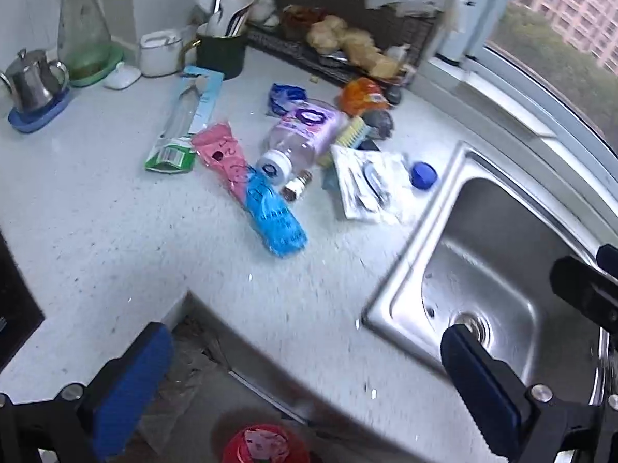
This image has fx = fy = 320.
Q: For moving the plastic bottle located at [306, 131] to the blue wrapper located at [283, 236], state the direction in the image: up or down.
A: down
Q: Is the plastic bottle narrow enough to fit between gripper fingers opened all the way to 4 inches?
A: yes
